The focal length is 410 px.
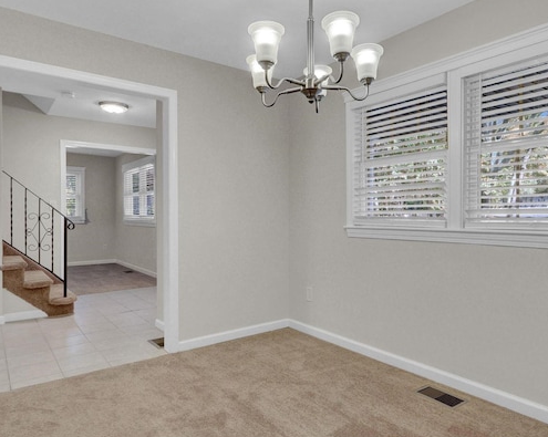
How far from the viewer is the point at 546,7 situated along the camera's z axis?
2.23 m

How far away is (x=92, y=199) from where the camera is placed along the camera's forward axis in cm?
975

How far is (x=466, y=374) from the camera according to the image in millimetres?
2634

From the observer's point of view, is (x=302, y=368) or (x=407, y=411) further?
(x=302, y=368)

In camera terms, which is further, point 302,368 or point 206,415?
point 302,368

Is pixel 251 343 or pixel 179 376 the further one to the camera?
pixel 251 343

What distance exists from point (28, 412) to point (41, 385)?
41 centimetres

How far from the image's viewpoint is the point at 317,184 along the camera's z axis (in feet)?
12.6

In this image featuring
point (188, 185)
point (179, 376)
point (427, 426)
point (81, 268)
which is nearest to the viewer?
point (427, 426)

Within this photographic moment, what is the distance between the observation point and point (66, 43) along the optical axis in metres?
3.11

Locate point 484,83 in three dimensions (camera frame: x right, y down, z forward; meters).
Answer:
(1.35, -0.86, 2.56)

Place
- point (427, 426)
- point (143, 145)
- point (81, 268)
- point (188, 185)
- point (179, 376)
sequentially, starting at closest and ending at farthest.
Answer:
1. point (427, 426)
2. point (179, 376)
3. point (188, 185)
4. point (143, 145)
5. point (81, 268)

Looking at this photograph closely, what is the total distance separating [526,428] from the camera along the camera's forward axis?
2.18 meters

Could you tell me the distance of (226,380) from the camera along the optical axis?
2950mm

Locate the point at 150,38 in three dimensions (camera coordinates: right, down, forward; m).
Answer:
(-0.97, -1.42, 3.30)

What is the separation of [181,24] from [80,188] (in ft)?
24.7

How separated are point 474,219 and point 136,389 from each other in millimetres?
2508

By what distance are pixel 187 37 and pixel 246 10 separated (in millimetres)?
655

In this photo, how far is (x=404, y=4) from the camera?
8.74 ft

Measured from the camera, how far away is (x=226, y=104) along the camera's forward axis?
3.82 meters

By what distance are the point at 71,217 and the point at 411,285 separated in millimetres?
8418

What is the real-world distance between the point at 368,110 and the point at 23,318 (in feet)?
14.2

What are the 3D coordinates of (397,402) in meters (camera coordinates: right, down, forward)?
(0.78, 1.15, 2.53)
